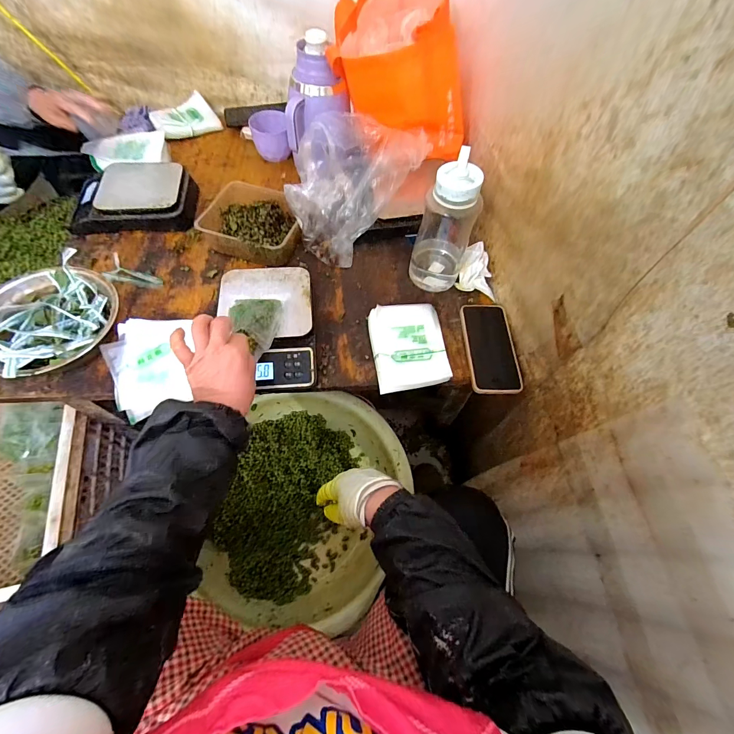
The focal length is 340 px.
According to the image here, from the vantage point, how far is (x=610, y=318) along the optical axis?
38.3 cm

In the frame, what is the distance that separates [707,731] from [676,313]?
0.36 m

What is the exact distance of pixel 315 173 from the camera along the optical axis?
569 millimetres

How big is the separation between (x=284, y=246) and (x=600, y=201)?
1.570 feet

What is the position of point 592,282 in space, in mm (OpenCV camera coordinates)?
(268, -100, 405)

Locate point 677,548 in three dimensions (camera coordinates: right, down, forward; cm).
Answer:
(28.0, 16.4, 30.8)

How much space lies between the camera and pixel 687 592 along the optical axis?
29.9cm

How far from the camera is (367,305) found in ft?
2.03

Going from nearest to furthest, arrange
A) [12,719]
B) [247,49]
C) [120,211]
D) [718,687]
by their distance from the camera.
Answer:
[12,719] < [718,687] < [120,211] < [247,49]

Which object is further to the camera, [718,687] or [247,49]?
[247,49]

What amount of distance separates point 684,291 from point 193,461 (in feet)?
1.58

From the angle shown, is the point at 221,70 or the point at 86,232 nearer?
the point at 86,232

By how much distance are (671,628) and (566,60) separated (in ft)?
2.08

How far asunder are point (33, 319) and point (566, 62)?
81.4 centimetres

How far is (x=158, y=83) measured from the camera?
825mm

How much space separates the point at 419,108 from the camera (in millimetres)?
630

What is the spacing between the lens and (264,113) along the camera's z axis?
775 millimetres

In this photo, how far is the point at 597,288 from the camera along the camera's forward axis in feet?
1.30

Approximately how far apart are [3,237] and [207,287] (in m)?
0.52

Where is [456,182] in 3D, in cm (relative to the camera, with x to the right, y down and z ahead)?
(12.5, -25.8, 47.8)

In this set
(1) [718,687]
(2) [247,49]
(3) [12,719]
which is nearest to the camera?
(3) [12,719]

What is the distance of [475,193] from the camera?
480 millimetres

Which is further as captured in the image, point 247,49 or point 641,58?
point 247,49
